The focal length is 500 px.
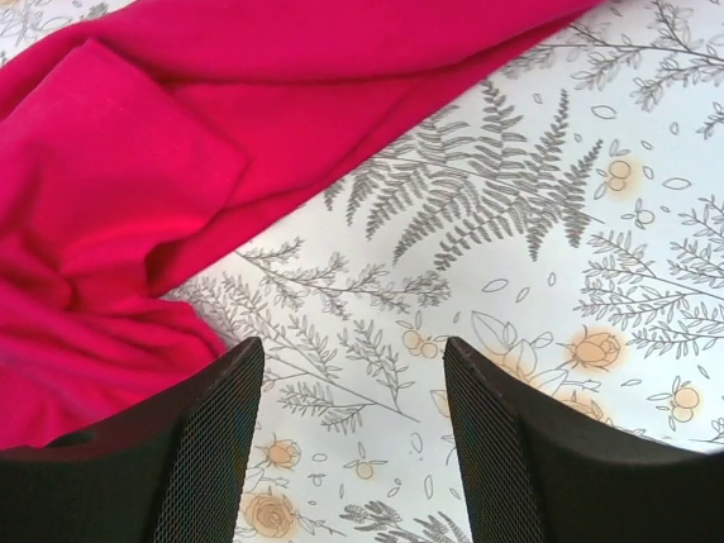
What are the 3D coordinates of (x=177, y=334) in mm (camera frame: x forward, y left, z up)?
(257, 96, -33)

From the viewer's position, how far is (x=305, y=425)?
0.269 m

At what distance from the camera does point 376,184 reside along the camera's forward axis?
0.250 meters

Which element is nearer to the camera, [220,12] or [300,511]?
[220,12]

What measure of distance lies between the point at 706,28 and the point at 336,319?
0.692ft

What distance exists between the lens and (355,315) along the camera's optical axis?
25.8 centimetres

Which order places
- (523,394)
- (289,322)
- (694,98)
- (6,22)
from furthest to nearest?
(6,22)
(289,322)
(694,98)
(523,394)

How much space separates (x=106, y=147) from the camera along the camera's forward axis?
0.231m

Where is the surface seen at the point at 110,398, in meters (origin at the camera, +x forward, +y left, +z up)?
(0.241, 0.124, -0.062)

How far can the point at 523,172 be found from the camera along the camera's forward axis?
0.770 feet

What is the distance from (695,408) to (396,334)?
0.464 feet

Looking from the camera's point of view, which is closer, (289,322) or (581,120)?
(581,120)

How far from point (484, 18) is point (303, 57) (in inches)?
3.21

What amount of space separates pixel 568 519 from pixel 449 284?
188 mm

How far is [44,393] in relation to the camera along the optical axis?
0.261 m

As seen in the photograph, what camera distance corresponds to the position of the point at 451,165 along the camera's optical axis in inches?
9.51

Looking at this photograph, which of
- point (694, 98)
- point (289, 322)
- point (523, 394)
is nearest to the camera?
point (523, 394)

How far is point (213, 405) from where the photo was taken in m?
0.097

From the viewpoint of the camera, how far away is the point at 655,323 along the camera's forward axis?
0.743 feet

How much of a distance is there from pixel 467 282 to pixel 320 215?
0.082 metres

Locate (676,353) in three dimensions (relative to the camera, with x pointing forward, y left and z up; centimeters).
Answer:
(22.5, -14.4, -3.8)

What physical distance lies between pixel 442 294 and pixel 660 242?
3.95 inches
